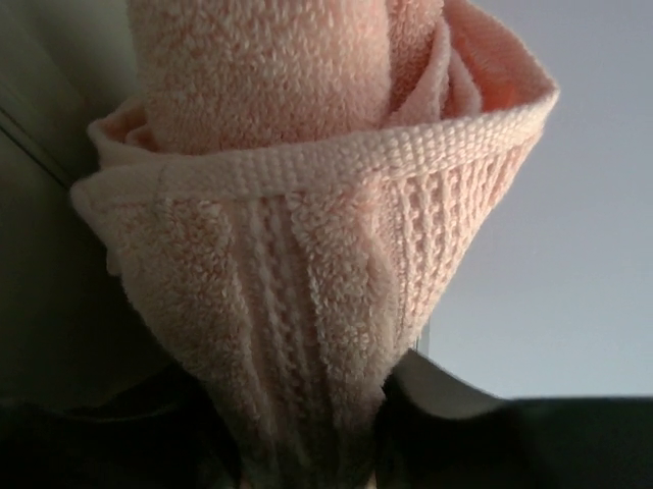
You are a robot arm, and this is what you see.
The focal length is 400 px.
does point (186, 300) exceed 5.1 centimetres in distance from the camera
Answer:
Yep.
Distance of point (164, 303) from the lens? Roughly is fine. Don't use digits.
Answer:
Seven centimetres.
depth from camera for point (407, 309)
Roughly is fine. Don't use digits.
Answer:
Seven centimetres.
depth from camera for point (362, 267)
Roughly is fine. Don't use digits.
Answer:
Seven centimetres.
